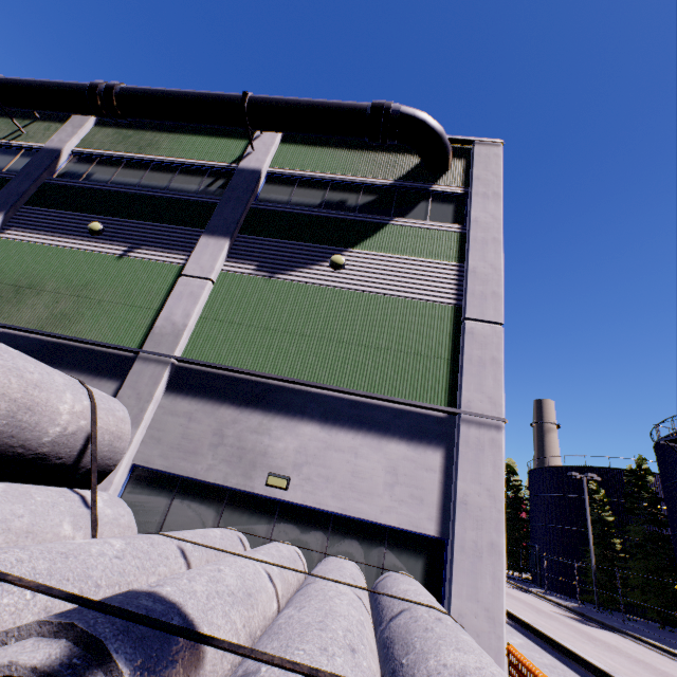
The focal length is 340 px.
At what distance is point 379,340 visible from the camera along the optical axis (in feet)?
28.8

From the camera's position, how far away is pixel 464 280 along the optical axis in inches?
368

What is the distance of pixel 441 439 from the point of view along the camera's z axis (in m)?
7.55

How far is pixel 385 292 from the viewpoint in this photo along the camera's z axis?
31.0 feet

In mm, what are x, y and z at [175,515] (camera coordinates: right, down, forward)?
(-3478, 3770, 7203)

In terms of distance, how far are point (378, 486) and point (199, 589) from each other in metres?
5.18

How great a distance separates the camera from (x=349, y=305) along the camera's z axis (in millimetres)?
9305

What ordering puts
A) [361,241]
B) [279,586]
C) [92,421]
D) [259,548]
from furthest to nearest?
[361,241], [92,421], [259,548], [279,586]

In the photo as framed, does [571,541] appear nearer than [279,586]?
No

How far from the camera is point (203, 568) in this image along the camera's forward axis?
10.2 feet

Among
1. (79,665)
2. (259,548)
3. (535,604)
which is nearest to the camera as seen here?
(79,665)

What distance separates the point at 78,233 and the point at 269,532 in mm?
11040

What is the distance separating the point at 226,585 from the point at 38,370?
4628mm

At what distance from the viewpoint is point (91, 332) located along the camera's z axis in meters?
9.27

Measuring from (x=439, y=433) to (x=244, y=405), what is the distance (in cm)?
458

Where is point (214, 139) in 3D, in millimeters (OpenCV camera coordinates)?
(-4811, -7718, 13102)

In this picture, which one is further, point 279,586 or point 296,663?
point 279,586

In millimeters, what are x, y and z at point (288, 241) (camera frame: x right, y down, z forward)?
(-1556, -2998, 10484)

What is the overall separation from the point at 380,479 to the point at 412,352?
312cm

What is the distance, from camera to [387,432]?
7684mm

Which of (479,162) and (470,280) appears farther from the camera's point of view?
(479,162)

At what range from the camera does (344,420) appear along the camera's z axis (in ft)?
25.7

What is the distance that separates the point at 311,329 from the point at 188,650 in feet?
24.1
